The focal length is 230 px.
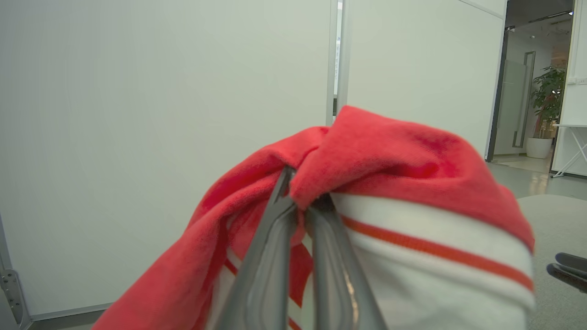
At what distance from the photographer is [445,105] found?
1.070 meters

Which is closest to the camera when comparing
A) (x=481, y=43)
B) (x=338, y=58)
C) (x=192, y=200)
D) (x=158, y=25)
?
(x=158, y=25)

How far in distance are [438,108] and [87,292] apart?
1.521m

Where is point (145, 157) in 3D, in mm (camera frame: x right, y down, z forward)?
(-427, 4, 644)

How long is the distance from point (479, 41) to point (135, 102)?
153.8cm

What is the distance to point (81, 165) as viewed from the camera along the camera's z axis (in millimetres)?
588

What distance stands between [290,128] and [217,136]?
0.247 meters

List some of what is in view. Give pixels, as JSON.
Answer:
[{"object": "white table", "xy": [572, 127]}, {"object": "potted plant", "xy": [548, 98]}, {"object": "doorway", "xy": [515, 110]}]

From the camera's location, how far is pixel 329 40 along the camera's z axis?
79.8 centimetres

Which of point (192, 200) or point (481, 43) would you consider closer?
point (192, 200)

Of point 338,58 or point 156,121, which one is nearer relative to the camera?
point 156,121

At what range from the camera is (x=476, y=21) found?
1.065 metres

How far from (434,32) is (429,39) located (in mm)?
41

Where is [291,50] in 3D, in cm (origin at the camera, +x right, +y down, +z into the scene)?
(-0.2, -35.8, 75.3)

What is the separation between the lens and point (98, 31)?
21.67 inches

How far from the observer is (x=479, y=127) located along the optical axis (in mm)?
1200

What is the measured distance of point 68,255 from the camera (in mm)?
606

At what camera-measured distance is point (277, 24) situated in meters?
0.719
